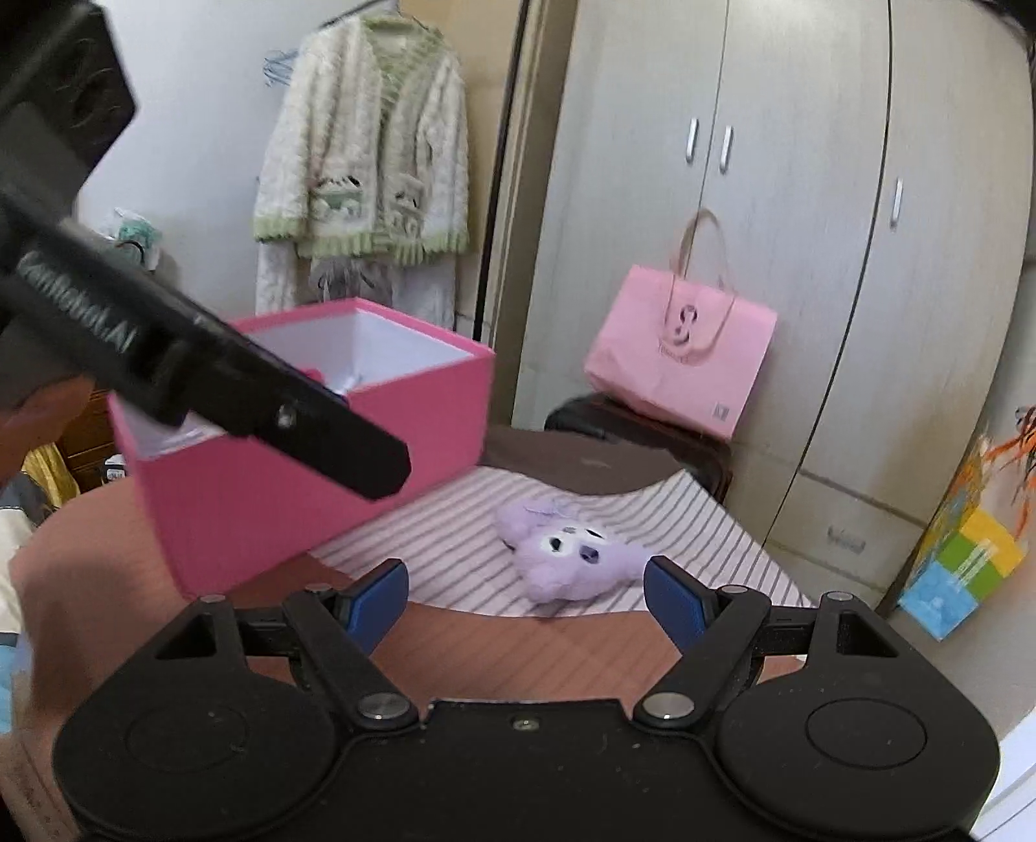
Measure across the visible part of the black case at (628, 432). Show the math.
True span: about 36.1 cm
Opposite edges: (562, 405), (732, 476)
Span in pixels = sqrt((732 - 562)^2 + (476 - 405)^2) = 184 px
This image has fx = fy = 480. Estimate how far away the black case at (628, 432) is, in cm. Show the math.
Distance = focal length * true span / span in pixels = 480 * 36.1 / 184 = 94.2 cm
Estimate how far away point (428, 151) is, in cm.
103.1
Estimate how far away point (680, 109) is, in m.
0.757
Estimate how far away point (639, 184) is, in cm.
87.0
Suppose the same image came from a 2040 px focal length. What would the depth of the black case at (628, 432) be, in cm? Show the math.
Distance = focal length * true span / span in pixels = 2040 * 36.1 / 184 = 400.2 cm
